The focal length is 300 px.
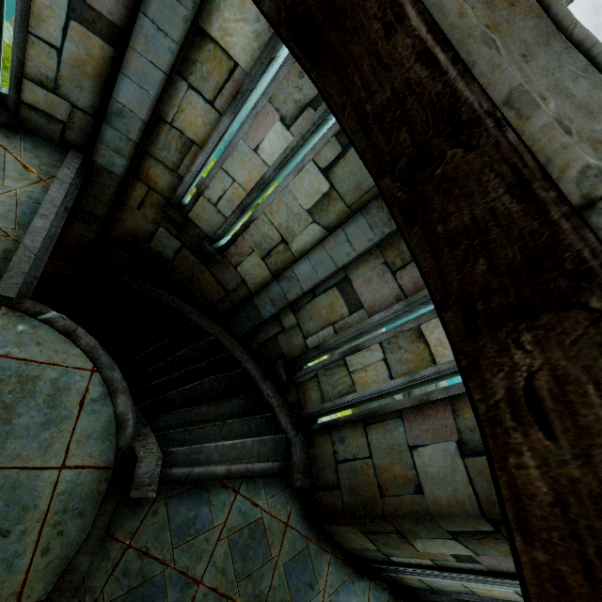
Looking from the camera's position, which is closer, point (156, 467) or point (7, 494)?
point (7, 494)

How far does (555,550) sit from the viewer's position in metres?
0.57

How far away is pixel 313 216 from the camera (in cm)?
455

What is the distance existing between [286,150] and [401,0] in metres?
3.43

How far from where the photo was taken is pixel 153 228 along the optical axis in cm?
578

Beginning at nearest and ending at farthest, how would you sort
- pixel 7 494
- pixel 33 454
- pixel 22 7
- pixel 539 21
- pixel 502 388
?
1. pixel 502 388
2. pixel 539 21
3. pixel 7 494
4. pixel 33 454
5. pixel 22 7

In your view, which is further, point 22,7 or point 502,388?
point 22,7

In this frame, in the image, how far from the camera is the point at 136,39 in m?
3.52

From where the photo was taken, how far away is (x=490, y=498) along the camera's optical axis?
2.95 m

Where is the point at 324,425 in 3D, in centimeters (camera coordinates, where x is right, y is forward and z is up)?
(37, 465, -192)

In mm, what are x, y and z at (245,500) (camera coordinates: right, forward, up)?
(-746, 4082, -2711)

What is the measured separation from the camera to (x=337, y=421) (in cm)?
449

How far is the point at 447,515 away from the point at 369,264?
9.97 ft

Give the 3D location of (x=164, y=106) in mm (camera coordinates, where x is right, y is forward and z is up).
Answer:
(-1904, 4188, 2702)

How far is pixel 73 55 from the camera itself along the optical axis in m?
3.70

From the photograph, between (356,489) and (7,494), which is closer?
(7,494)

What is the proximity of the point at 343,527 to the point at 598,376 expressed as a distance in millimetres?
4643

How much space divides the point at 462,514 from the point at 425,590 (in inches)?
106

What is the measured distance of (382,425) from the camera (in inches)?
157

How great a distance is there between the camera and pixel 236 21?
346 cm

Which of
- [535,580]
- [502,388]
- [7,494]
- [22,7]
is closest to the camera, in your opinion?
[535,580]

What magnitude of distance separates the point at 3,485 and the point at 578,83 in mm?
4548

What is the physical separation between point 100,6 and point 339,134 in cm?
301
